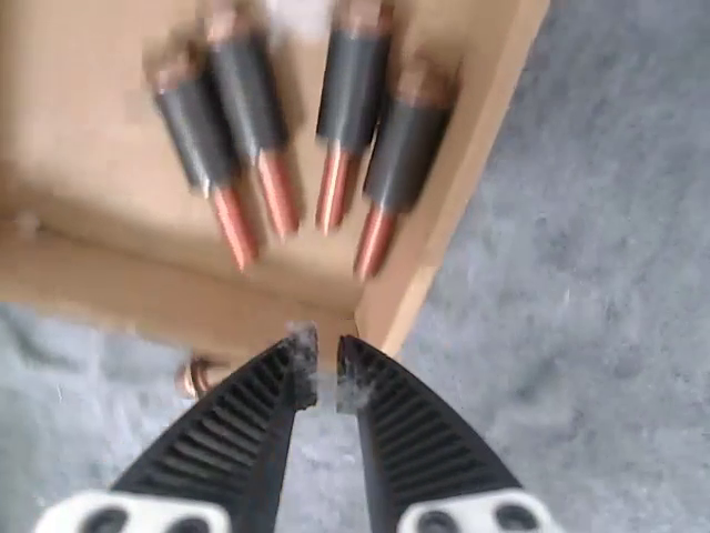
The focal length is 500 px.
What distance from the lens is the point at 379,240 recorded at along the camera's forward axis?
0.570 feet

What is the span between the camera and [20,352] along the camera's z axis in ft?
0.68

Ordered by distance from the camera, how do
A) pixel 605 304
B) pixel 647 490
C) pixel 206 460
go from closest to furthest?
pixel 206 460
pixel 605 304
pixel 647 490

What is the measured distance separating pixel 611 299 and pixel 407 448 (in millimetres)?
127

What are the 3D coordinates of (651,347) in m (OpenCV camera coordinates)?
(0.111, 0.031, 0.194)

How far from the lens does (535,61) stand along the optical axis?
0.518 feet

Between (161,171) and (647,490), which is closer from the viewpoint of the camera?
(161,171)

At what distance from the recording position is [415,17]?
0.501ft

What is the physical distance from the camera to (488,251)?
0.18 m

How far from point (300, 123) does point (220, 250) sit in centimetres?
5.6

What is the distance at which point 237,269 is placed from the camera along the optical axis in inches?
7.33

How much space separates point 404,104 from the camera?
0.15 metres

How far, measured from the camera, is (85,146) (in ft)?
0.56

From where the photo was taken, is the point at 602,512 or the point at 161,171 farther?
the point at 602,512

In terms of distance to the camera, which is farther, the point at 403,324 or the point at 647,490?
the point at 647,490

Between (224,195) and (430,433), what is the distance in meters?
0.11

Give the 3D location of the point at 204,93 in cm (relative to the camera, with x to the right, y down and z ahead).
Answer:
(-5.1, -5.4, 15.8)

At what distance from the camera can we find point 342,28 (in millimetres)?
147

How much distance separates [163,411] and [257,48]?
15.2 centimetres

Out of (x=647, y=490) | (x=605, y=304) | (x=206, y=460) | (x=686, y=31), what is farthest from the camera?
(x=647, y=490)

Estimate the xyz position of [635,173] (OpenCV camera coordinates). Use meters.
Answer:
(0.091, -0.032, 0.170)

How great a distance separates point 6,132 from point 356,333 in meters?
0.14

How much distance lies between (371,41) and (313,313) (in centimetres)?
9.7
